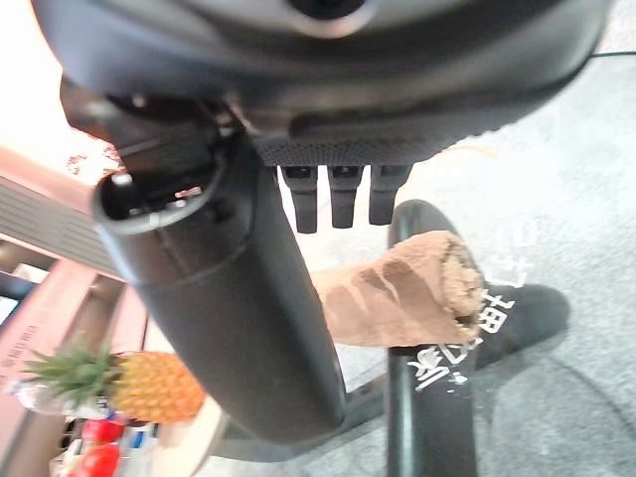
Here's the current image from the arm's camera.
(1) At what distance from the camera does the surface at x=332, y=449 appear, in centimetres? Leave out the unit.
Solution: 67.5
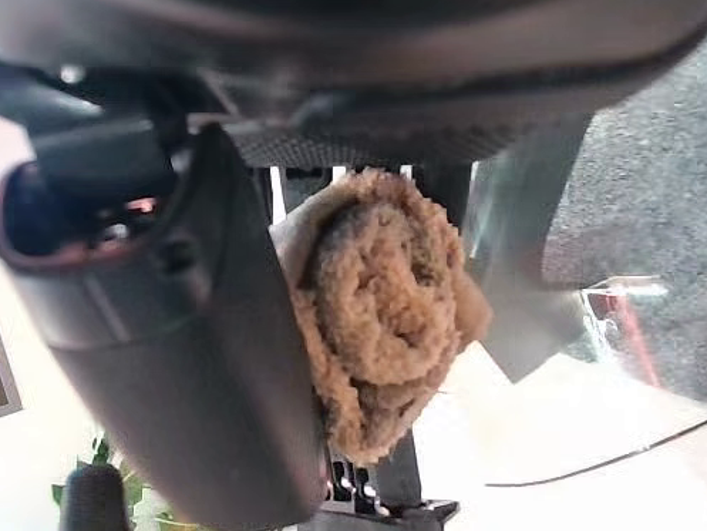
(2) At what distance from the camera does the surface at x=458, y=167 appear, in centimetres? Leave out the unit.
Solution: 10.4
